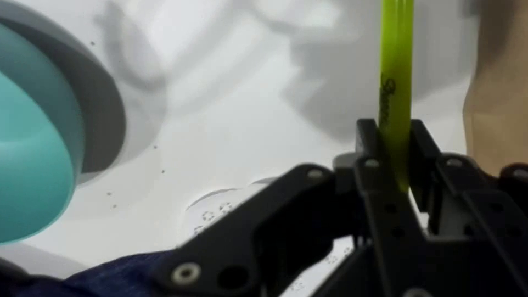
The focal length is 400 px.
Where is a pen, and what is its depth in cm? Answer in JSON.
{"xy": [398, 13], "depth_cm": 14.4}
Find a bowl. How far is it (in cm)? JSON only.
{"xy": [11, 140], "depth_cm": 30.7}
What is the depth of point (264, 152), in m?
0.340
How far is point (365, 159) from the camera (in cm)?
13.1
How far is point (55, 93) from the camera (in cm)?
23.7
